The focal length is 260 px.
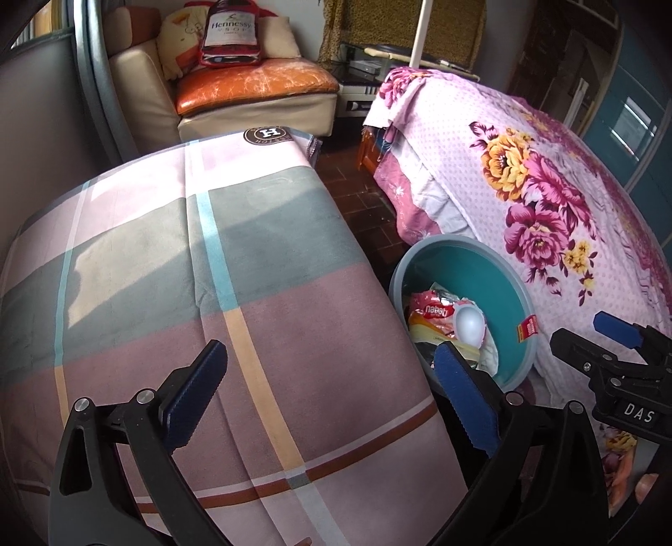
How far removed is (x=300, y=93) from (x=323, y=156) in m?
0.38

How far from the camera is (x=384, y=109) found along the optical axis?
565mm

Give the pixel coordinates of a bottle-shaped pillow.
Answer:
(229, 33)

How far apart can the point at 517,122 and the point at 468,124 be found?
0.16 meters

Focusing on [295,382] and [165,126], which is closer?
[295,382]

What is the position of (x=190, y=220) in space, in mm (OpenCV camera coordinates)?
(-148, -56, 244)

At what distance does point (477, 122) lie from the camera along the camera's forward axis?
14.53 inches

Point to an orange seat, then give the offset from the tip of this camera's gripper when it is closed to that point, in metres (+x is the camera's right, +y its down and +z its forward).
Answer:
(251, 80), offset (-0.287, -0.758, 0.605)

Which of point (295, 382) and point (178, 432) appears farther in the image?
point (295, 382)

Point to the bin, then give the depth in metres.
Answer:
(482, 273), 0.367 metres

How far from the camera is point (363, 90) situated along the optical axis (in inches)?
43.76

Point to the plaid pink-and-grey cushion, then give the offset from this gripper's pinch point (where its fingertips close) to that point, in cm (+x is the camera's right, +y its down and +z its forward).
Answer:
(189,273), offset (-12.7, -3.4, 8.1)

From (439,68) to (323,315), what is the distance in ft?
5.43

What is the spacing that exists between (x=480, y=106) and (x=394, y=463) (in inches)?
23.75

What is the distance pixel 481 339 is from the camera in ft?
1.00

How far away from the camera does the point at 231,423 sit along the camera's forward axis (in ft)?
0.50

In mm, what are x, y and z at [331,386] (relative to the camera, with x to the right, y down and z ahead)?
(2, 83, 177)

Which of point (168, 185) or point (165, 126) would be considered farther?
point (165, 126)

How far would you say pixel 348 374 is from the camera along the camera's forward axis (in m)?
0.18

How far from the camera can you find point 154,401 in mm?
62

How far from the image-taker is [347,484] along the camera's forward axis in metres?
0.14
